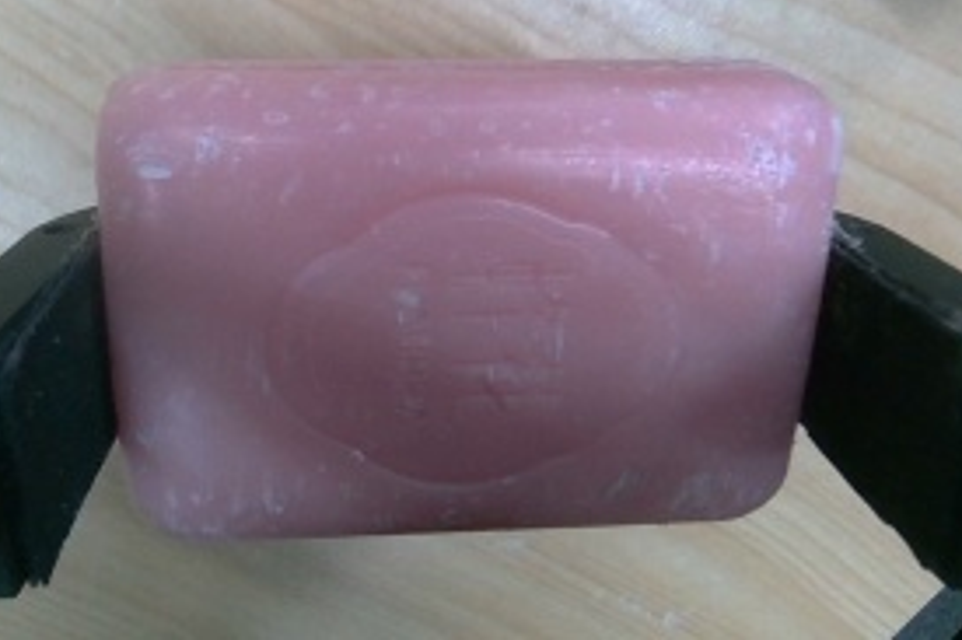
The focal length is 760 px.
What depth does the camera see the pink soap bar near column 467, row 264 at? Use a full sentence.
In this image, the depth of the pink soap bar near column 467, row 264 is roughly 6.8 centimeters.
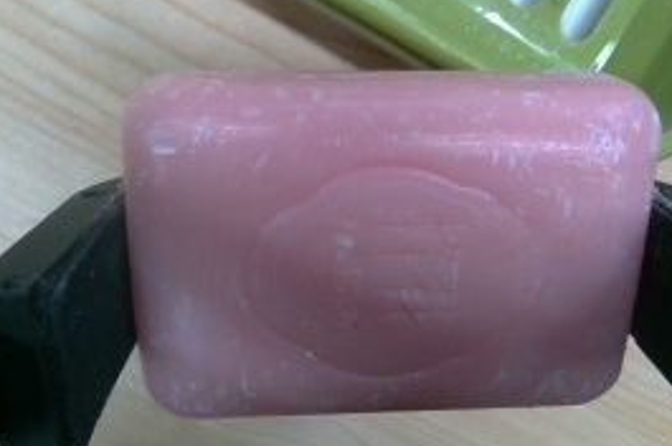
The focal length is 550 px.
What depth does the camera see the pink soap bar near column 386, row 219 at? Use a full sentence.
In this image, the depth of the pink soap bar near column 386, row 219 is roughly 6.8 centimeters.
